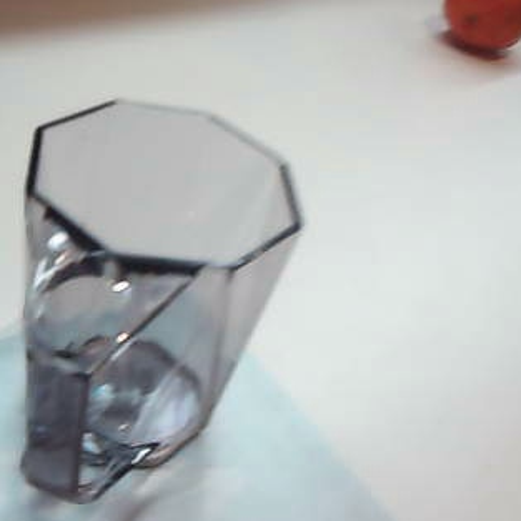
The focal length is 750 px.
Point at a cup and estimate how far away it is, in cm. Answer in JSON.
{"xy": [152, 283], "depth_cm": 19.1}
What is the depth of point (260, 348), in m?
0.34
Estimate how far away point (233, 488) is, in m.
0.26
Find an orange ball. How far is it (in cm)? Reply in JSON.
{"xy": [491, 0], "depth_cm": 61.9}
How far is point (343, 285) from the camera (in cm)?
39.1
